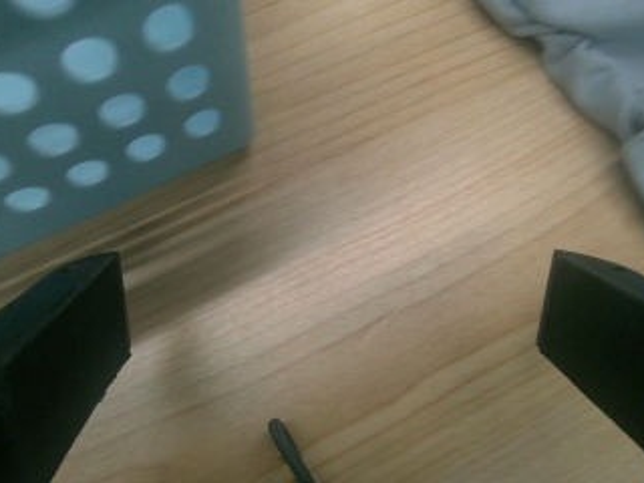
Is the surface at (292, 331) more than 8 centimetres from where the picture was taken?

yes

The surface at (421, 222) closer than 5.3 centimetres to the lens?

no

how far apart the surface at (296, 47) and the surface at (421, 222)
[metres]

0.074

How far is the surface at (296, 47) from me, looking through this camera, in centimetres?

14.8

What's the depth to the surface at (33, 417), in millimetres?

58

